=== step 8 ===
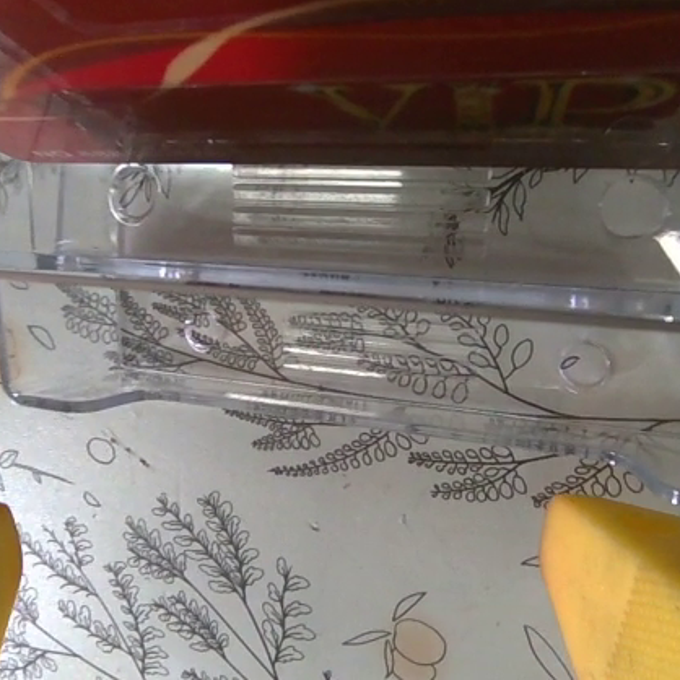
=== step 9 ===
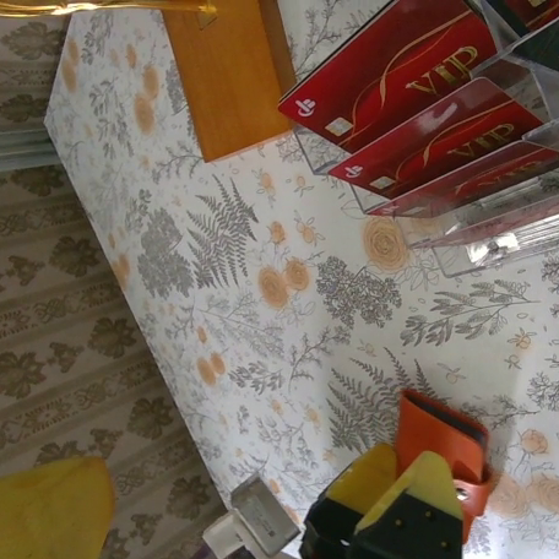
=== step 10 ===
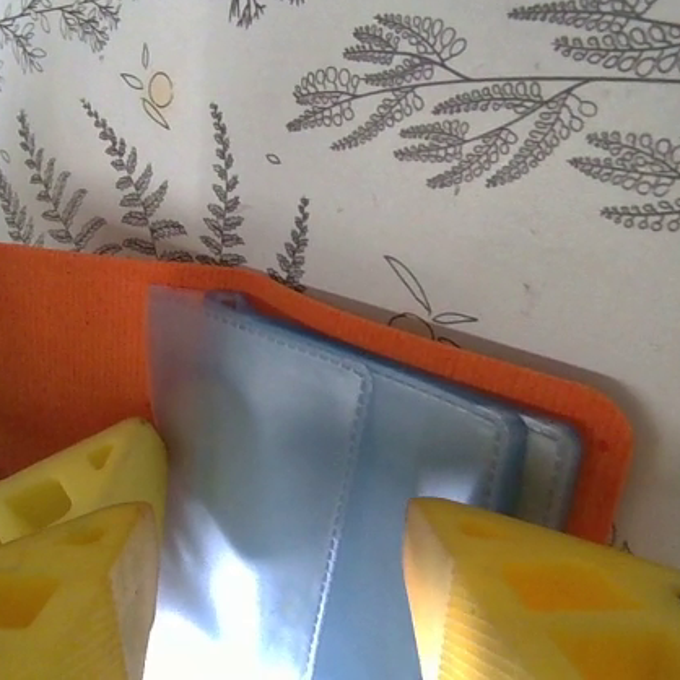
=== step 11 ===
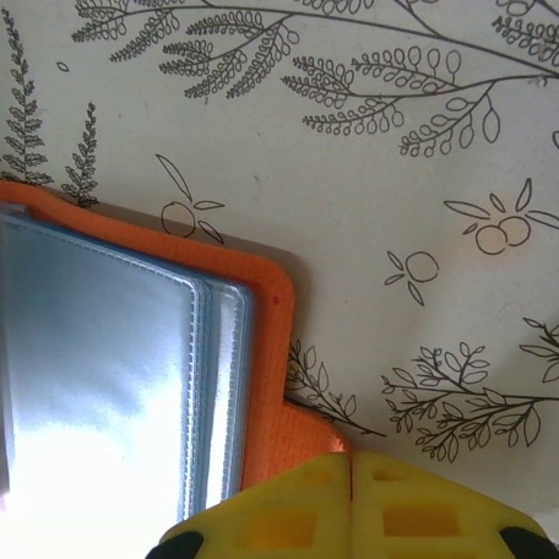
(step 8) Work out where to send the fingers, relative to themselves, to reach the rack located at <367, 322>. 1.4 cm right, 2.2 cm up and 2.3 cm forward, relative to the hand.
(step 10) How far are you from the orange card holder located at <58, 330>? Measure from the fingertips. Roughly 6.9 cm.
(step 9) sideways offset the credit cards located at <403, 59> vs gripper Best guess: 2.1 cm right.
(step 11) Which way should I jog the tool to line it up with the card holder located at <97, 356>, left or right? Left, judging by the image.
